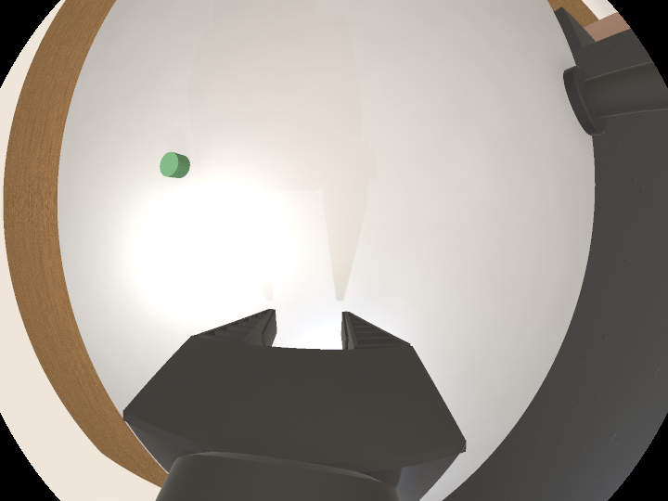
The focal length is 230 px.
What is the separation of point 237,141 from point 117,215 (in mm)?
121

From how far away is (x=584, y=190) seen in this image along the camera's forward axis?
142 millimetres

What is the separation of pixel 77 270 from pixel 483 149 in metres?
0.387

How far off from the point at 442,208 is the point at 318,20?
6.42 inches

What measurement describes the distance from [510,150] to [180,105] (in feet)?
0.817

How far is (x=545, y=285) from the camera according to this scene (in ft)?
0.521

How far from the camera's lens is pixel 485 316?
0.521ft

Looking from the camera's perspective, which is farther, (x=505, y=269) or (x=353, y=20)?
(x=505, y=269)

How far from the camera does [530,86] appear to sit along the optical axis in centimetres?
11.9

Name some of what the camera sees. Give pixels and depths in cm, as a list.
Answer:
- cap (174, 165): 11.1 cm

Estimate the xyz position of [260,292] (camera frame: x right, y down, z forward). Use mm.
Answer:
(-48, 28, 144)

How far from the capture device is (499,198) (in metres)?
0.140

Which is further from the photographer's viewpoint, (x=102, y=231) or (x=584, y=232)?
(x=584, y=232)

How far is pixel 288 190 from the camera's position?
0.132 metres

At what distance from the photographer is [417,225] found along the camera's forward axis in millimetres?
141

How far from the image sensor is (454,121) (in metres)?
0.127

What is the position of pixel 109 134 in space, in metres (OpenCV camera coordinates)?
(-0.190, -0.098, 0.111)
